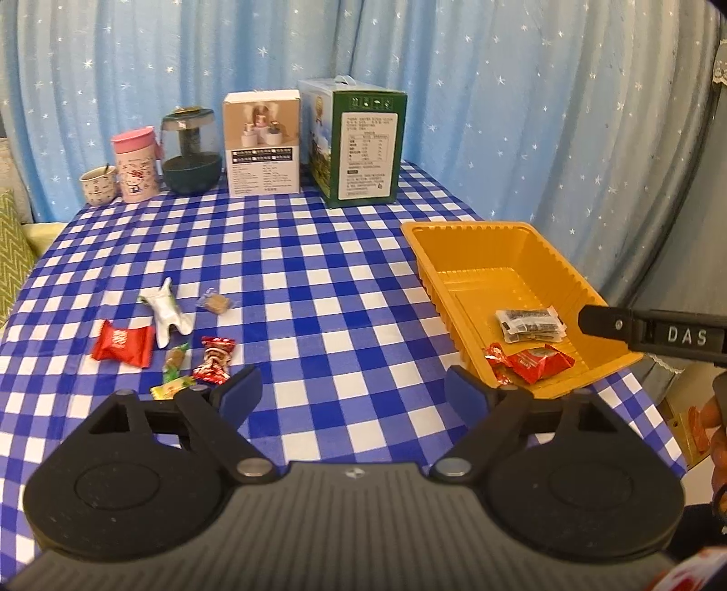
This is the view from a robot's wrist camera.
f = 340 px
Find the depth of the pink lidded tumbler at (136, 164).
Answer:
Looks like 52.7 cm.
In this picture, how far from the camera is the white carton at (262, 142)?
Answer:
The camera is 53.9 cm from the white carton at (262, 142).
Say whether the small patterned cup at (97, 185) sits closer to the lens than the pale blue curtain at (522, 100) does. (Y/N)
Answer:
Y.
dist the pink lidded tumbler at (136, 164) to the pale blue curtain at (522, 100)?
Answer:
I'd say 93.7 cm.
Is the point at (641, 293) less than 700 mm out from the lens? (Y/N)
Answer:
N.
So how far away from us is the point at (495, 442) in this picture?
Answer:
Maybe 6.6 cm.
